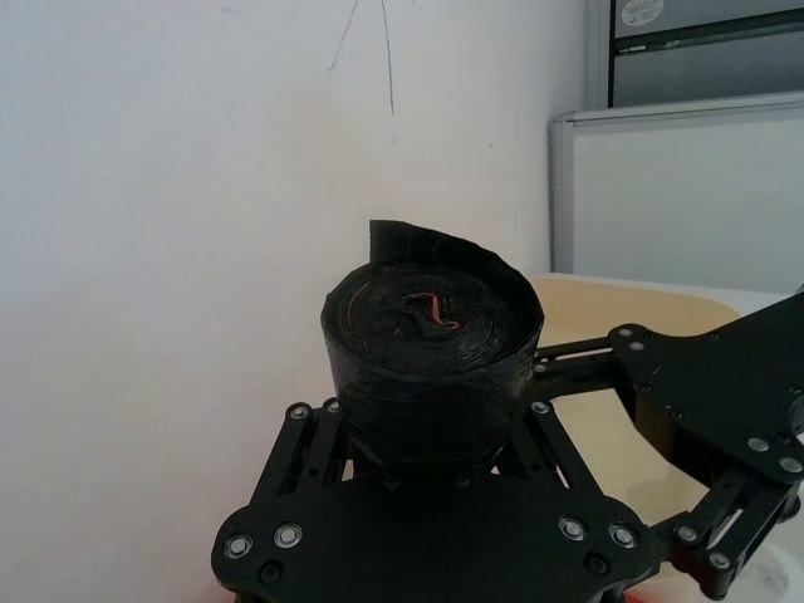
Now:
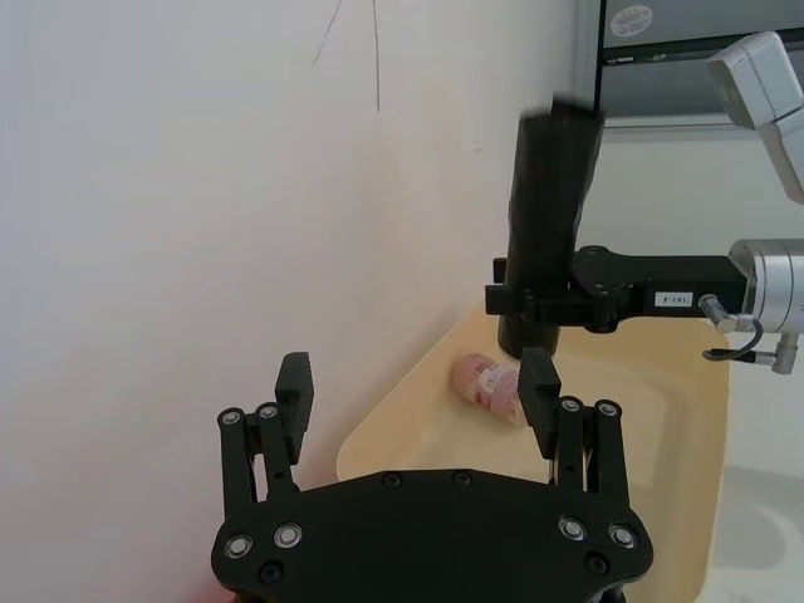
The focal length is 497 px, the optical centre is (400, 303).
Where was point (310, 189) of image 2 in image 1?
[333, 190]
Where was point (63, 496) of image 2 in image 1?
[124, 476]
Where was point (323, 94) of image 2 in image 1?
[341, 101]
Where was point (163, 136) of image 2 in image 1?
[200, 148]
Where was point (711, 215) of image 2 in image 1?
[732, 199]
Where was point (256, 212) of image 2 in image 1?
[284, 214]
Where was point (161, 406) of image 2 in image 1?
[205, 395]
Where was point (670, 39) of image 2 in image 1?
[683, 25]
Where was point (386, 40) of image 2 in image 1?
[398, 47]
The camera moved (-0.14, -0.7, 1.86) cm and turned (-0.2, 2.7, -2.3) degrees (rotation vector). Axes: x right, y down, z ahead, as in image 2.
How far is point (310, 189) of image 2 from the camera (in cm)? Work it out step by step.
Match in image 1: (333, 190)
Lens distortion: small
Corrected for the turn = (333, 190) rotated by (0.2, -2.7, 2.3) degrees = (314, 184)
Shift in y = 184 − 189 = -5 px, too small to triangulate
Depth ≈ 32.5 cm
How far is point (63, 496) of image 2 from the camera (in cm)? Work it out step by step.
Match in image 1: (124, 476)
Lens distortion: small
Corrected for the turn = (124, 476) rotated by (0.2, -2.7, 2.3) degrees = (86, 467)
Shift in y = 467 − 496 = -29 px
Pixels from centre = 467 − 303 = 164 px
Depth = (focal length × move down − pixels from centre × move ahead) / shift = (497 × (-0.7) − 164 × 1.86) / (-29) = (-347.9 − 305.04) / (-29) = -652.94 / (-29) = 22.5 cm
